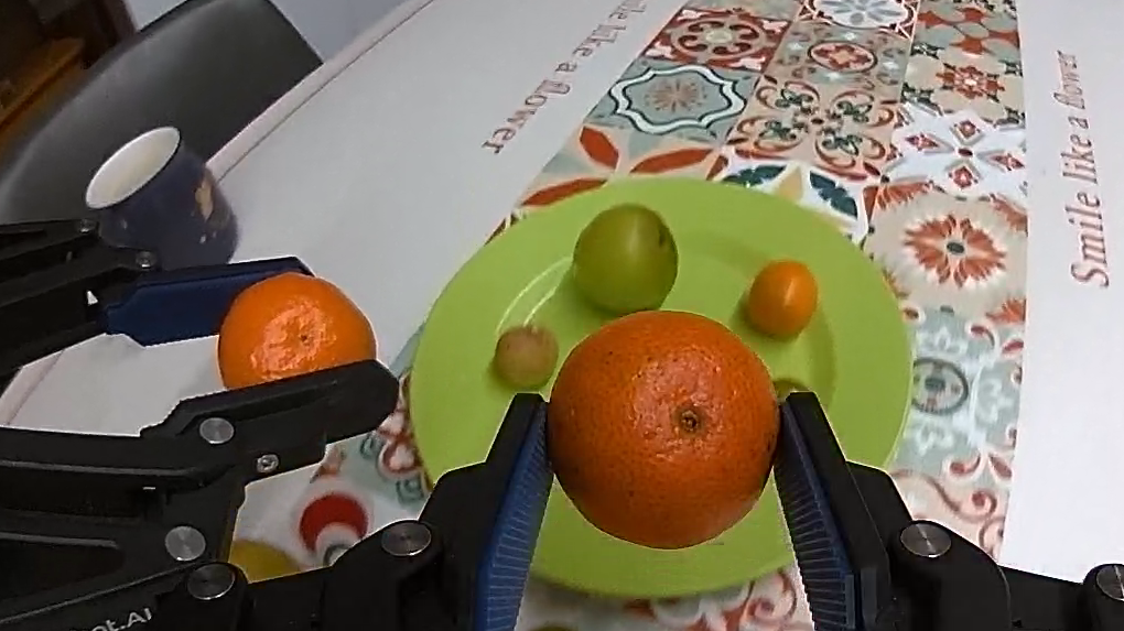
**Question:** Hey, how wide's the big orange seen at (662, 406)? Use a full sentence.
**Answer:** The width of the big orange seen at (662, 406) is 3.7 centimetres.

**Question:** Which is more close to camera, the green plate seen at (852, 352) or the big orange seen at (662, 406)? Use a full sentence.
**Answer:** In this photo, of the green plate seen at (852, 352) and the big orange seen at (662, 406), the one closer to the camera is the big orange.

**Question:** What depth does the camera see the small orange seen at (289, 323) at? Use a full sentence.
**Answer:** Seen from the camera, the small orange seen at (289, 323) lies at a depth of 13.9 centimetres.

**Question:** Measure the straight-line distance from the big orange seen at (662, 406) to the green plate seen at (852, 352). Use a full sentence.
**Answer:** The vector from the big orange seen at (662, 406) to the green plate seen at (852, 352) has a length of 20.1 centimetres.

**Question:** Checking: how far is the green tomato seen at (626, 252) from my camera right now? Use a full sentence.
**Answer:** The green tomato seen at (626, 252) is at a depth of 29.7 centimetres.

